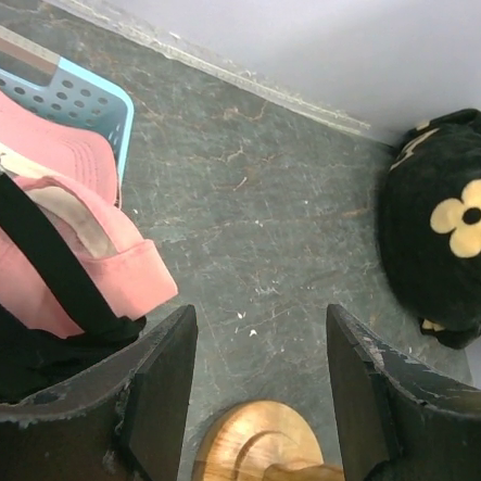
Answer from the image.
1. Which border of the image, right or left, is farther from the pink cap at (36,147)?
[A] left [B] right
[B]
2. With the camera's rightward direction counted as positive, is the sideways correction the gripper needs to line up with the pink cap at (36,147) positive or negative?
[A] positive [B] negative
[B]
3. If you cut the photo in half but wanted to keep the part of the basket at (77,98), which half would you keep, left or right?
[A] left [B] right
[A]
